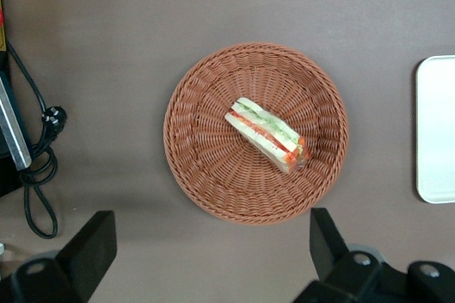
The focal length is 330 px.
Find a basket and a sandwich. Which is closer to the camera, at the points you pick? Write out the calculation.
Basket: at (201, 159), depth ≈ 57.4 cm
Sandwich: at (267, 136), depth ≈ 48.3 cm
Comparison: 48.3 < 57.4
Answer: sandwich
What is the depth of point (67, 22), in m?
0.559
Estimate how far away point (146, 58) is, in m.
0.569
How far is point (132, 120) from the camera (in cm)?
57.6
